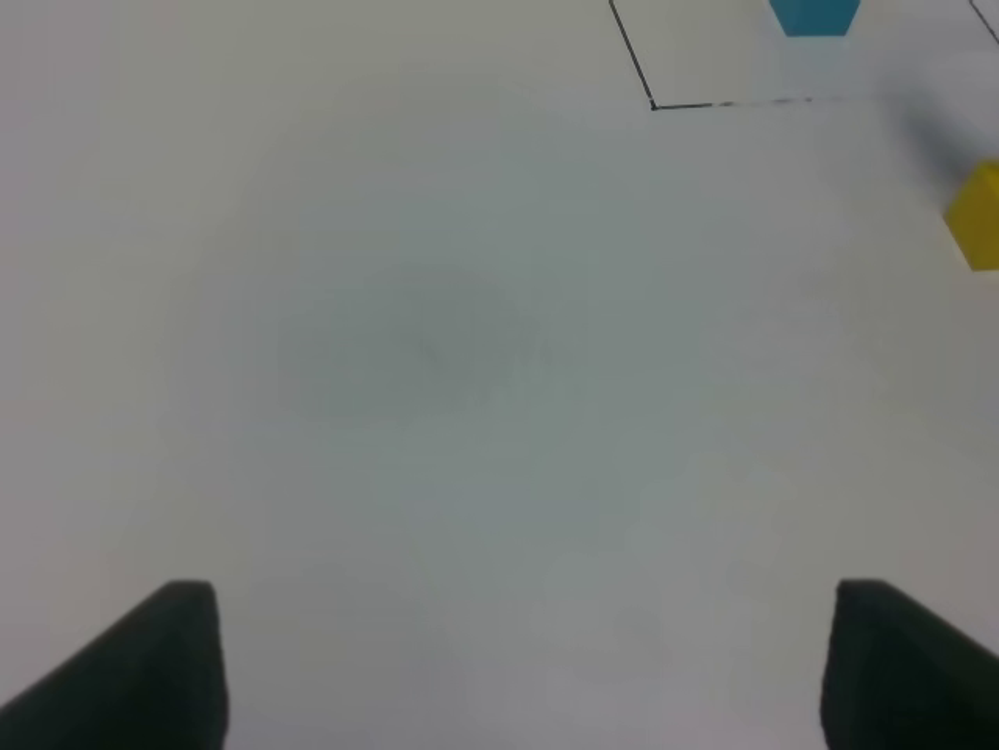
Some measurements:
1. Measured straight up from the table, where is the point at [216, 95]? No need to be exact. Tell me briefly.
The point at [216, 95] is 0 mm above the table.
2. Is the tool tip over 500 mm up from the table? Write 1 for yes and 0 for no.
0
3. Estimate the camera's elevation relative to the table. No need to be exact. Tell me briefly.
The lens's height over the table is 346 mm.
